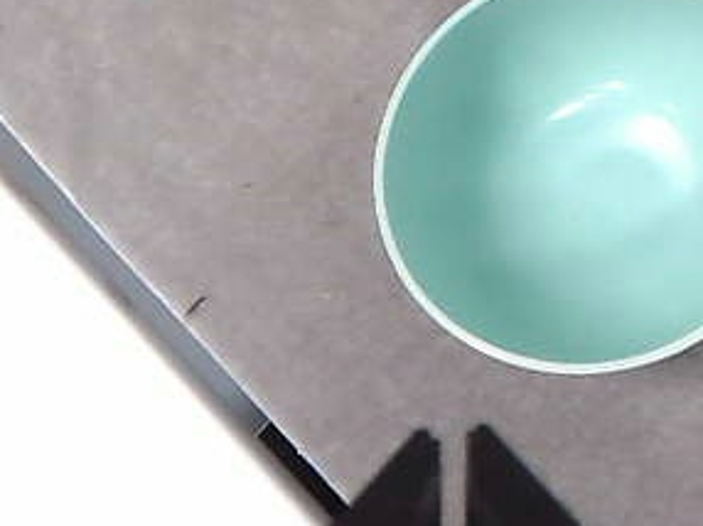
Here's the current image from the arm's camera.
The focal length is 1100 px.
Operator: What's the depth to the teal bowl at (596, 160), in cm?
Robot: about 34.5 cm
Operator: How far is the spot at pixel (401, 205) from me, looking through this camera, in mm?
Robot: about 320 mm
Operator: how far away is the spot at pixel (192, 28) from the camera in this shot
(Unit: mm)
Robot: about 423 mm
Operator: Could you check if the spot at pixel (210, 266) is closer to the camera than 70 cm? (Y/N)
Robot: Y
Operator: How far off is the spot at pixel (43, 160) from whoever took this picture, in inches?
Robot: about 17.1 in
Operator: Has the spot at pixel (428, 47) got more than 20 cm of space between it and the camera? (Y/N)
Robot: Y
